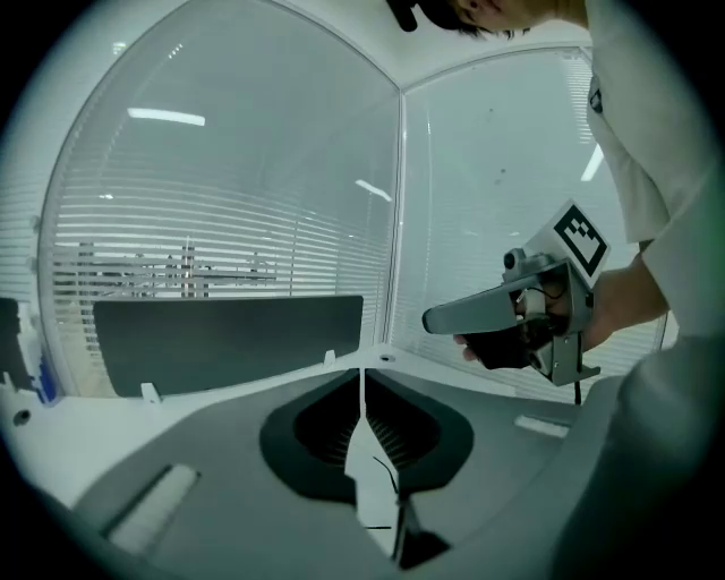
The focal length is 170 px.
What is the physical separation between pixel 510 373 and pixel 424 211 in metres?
0.751

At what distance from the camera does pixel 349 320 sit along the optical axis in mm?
629

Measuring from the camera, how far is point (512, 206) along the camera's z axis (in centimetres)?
46.9

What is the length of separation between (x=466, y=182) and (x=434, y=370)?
0.767m

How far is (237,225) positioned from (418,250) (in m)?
0.696

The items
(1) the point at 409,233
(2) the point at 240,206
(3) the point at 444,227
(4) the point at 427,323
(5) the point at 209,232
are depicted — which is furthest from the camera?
(1) the point at 409,233

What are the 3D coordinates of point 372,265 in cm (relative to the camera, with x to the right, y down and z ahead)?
(4.2, -9.4, 73.6)

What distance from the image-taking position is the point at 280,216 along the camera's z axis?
0.443m

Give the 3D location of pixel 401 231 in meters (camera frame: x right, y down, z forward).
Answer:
(0.193, -0.276, 0.812)

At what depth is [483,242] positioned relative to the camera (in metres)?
0.559

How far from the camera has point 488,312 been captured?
4.04 inches

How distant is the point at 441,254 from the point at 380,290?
318 millimetres

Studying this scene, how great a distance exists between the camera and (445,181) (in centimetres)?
63.9

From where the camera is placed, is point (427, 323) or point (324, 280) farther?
point (324, 280)

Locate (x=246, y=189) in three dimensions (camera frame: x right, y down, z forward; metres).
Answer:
(-0.306, -0.257, 0.363)

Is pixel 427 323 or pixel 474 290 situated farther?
pixel 474 290

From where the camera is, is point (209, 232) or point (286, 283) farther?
point (286, 283)

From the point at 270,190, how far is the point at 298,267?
24.0 cm

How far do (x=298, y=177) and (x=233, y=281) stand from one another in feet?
1.185

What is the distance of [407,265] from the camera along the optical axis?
79.9 cm

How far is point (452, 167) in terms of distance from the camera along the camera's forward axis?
60.8 centimetres

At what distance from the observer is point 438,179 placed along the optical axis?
660 millimetres

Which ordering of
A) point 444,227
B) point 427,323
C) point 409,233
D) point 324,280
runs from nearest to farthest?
point 427,323 < point 324,280 < point 444,227 < point 409,233
